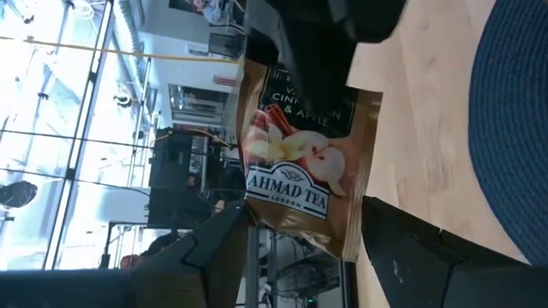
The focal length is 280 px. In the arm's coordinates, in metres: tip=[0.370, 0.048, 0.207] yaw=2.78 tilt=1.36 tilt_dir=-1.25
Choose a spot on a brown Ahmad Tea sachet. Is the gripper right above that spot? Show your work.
Brown Ahmad Tea sachet: pixel (301, 162)
Going straight down, the gripper lands at: (301, 205)
Error right in the image ≈ 0.009 m
Error up in the image ≈ 0.013 m
Image right, in the arm's axes = (cos(yaw), sin(yaw)) = (cos(2.78), sin(2.78)) = (-0.935, 0.354)
Image up, in the arm's axes = (-sin(yaw), cos(yaw)) = (-0.354, -0.935)
Move = error right × image right + error up × image up = 0.009 × (-0.935, 0.354) + 0.013 × (-0.354, -0.935) = (-0.013, -0.009) m
Target = tip + move = (0.370, 0.048) + (-0.013, -0.009) = (0.357, 0.039) m
Length of the move = √((-0.013)² + (-0.009)²) = 0.016 m
Lined up (within 0.02 m)? 0.016 < 0.02, so yes
